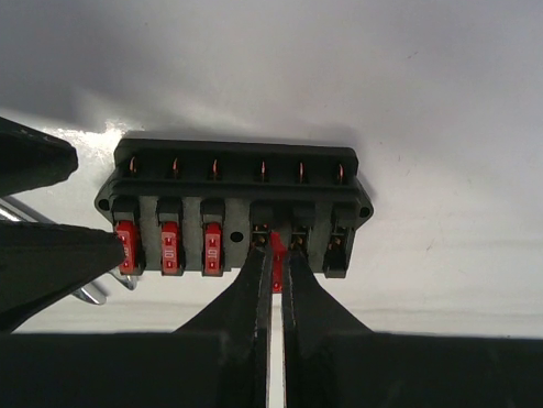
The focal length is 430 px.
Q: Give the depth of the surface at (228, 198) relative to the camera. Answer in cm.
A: 15.7
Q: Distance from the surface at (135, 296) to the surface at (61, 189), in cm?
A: 6.5
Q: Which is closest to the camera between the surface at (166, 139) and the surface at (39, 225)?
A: surface at (39, 225)
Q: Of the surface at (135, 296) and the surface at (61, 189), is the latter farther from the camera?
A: no
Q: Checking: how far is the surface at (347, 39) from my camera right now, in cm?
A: 15.2
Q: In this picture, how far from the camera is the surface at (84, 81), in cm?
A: 15.9
